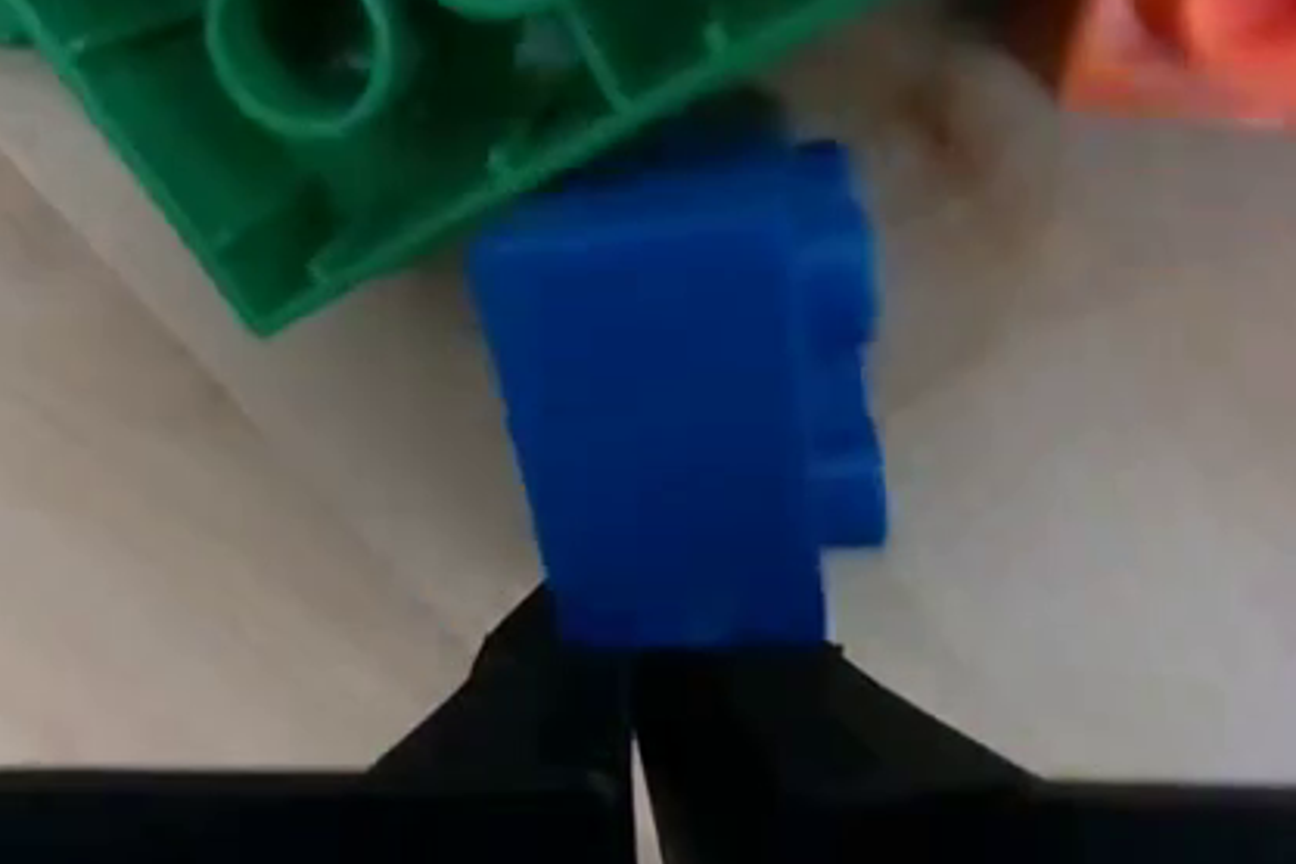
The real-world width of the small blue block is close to 1 inch.
